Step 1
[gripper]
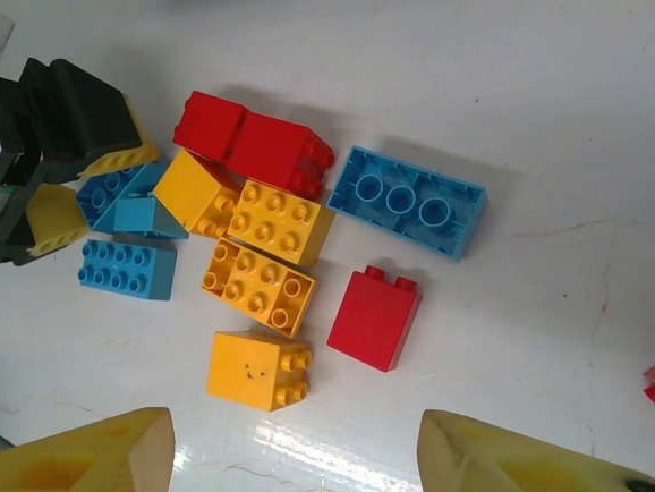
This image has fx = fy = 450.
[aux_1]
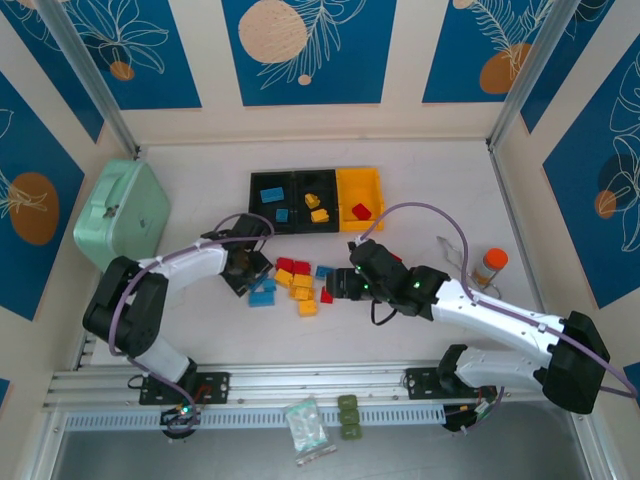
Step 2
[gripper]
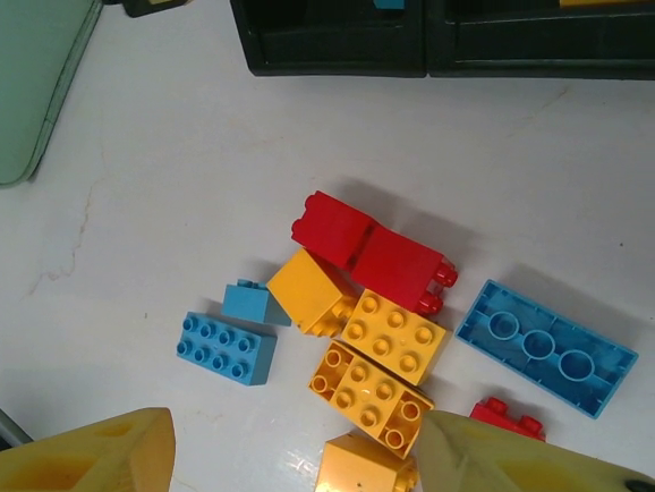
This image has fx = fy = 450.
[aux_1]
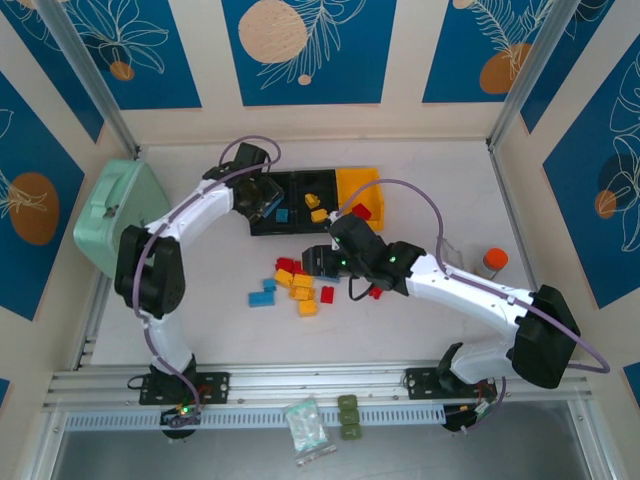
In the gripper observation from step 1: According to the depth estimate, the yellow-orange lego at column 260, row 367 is 210 millimetres from the camera.
